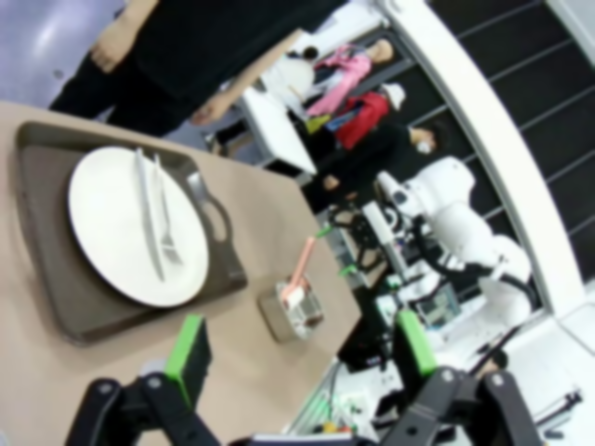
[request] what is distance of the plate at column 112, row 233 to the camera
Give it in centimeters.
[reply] 40 cm
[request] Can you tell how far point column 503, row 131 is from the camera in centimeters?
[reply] 330 cm
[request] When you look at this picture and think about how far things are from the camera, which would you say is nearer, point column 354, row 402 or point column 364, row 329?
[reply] point column 354, row 402
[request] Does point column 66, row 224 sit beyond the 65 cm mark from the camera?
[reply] no
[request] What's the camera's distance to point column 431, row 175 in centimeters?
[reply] 62 cm
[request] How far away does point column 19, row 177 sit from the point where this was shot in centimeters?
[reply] 29 cm
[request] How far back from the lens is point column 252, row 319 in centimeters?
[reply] 61 cm
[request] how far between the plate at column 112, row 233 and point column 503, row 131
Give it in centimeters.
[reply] 409 cm
